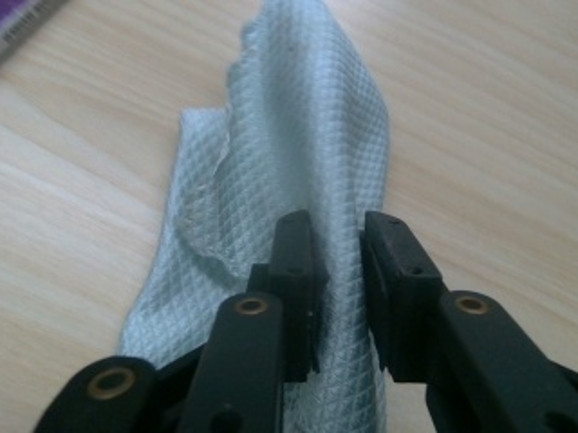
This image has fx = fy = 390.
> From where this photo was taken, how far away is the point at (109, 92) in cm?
around 13.6 centimetres
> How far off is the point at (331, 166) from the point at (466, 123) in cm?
around 10.7 centimetres
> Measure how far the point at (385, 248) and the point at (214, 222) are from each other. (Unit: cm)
around 4.3 centimetres
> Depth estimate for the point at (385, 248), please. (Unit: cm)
around 8.0 centimetres
